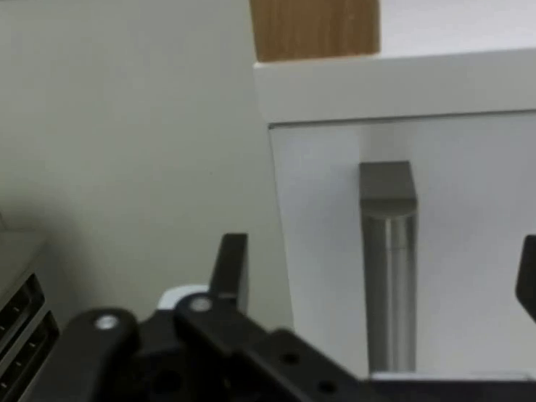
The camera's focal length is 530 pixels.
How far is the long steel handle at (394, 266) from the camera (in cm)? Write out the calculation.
Actual size ≈ 1.5 cm
Edge pixels: (364, 267), (415, 266)
Apparent size = √((415 − 364)² + (267 − 266)²) = 51 px
Depth = focal length × actual size / apparent size = 530 × 1.5 / 51 = 15.6 cm
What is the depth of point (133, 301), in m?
0.678
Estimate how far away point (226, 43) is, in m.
0.517
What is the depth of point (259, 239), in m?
0.617
